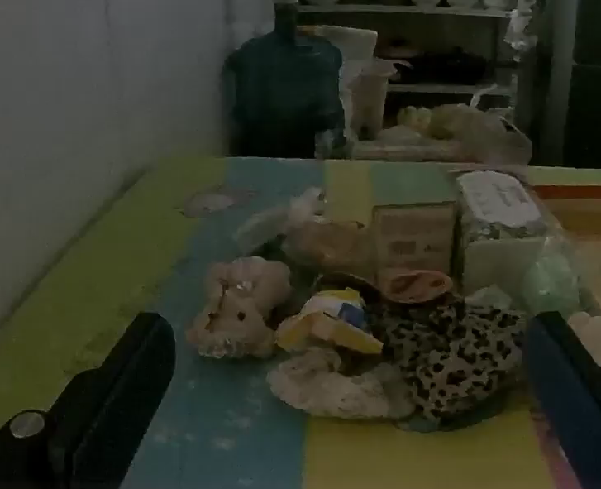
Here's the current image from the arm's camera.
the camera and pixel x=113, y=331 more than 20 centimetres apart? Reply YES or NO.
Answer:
YES
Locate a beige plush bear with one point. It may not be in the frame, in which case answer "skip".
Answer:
x=237, y=305
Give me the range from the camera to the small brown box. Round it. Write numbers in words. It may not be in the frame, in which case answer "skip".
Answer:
thirty-nine centimetres
